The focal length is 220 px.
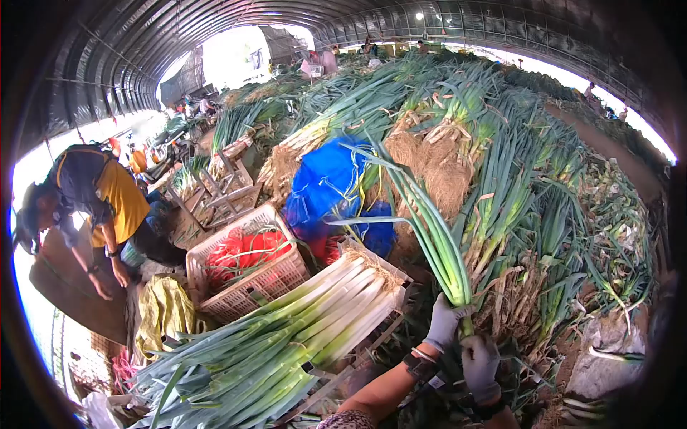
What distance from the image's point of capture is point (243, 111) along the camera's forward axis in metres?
2.12

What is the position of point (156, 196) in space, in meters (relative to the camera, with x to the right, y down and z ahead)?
(-2.084, -0.218, 1.692)

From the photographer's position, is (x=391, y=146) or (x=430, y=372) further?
(x=391, y=146)

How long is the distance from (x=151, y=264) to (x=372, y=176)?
6.108ft

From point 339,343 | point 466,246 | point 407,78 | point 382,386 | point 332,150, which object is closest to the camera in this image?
point 382,386

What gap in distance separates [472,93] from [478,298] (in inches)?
44.15

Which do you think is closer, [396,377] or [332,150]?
[396,377]

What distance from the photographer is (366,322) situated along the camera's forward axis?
58.9 centimetres

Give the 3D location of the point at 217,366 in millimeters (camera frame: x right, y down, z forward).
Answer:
(-310, 351, 359)

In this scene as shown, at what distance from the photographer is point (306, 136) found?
127.3 cm

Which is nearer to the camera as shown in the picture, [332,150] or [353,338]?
[353,338]

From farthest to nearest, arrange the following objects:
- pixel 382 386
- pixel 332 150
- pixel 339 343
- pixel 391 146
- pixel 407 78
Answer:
pixel 407 78 > pixel 332 150 > pixel 391 146 > pixel 339 343 > pixel 382 386

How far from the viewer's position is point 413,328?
69.8 cm

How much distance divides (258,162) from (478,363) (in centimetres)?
153.1

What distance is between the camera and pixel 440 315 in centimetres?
37.6

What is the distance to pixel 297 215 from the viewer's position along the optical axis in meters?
1.14

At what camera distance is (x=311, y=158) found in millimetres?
1226

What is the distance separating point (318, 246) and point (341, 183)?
34.1 cm

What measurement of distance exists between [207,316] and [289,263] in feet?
1.46

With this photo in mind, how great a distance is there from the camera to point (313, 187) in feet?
3.76

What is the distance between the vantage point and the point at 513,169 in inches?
35.57

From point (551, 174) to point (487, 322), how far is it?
1.13 metres

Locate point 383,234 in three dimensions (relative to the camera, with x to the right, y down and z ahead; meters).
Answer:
(0.178, 0.090, 1.137)
